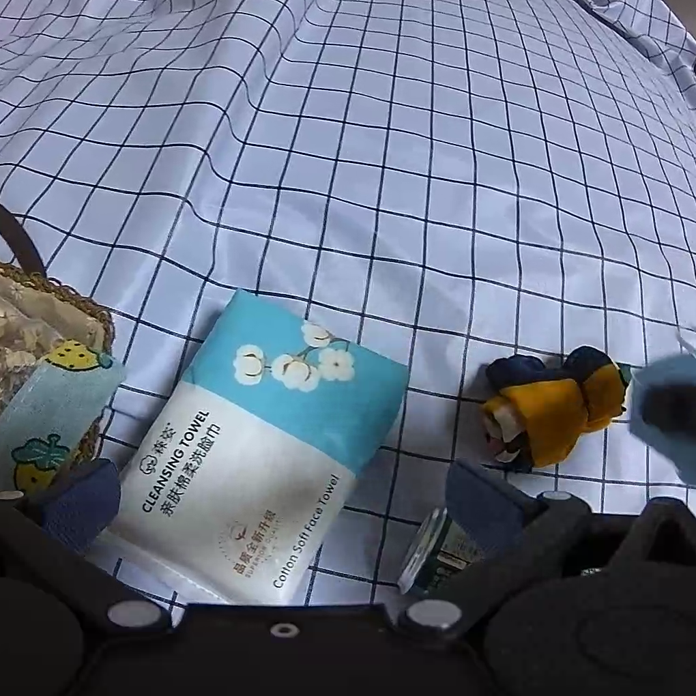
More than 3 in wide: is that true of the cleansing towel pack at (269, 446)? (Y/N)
Y

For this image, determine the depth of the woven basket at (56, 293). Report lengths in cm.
22.4 cm

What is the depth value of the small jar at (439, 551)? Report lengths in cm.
22.4 cm

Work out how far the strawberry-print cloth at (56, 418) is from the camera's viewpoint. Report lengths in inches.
7.2 in

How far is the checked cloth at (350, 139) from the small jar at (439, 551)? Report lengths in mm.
295 mm

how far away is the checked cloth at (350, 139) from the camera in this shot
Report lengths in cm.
36.7 cm

